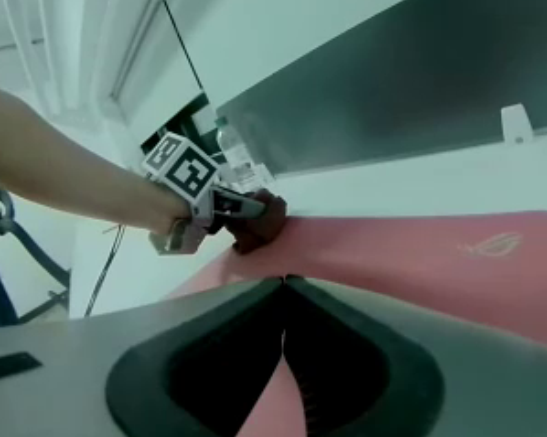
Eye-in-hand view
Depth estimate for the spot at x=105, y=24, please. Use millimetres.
about 1271 millimetres
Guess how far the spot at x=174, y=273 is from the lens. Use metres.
about 0.510 metres
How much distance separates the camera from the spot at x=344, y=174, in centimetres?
about 54.6 centimetres
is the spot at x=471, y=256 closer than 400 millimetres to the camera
yes
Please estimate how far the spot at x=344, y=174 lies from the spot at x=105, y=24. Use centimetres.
about 174.1 centimetres
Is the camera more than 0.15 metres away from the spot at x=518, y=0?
yes
